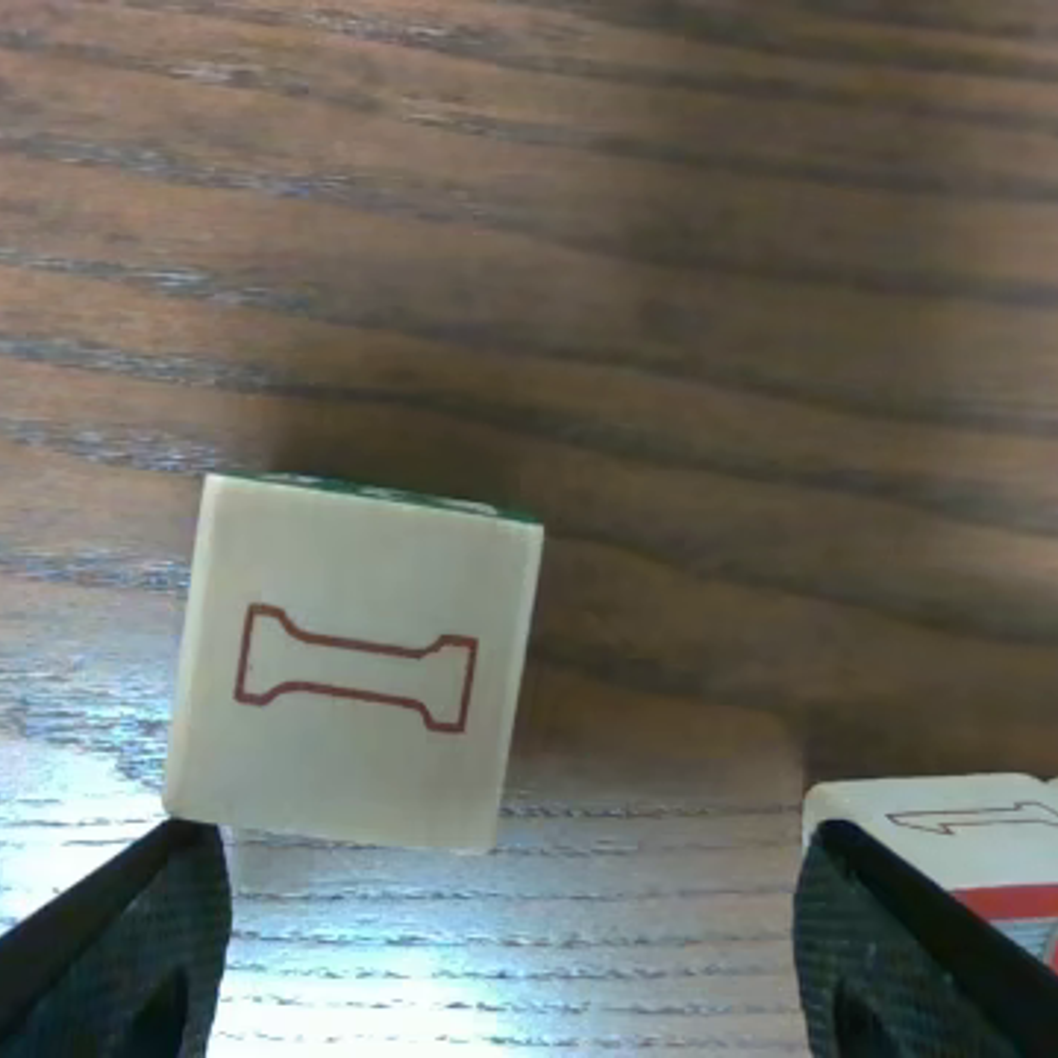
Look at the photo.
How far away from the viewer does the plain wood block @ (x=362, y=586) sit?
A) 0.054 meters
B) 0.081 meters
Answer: B
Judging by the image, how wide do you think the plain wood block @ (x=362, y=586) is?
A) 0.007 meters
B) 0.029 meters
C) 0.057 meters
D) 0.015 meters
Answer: B
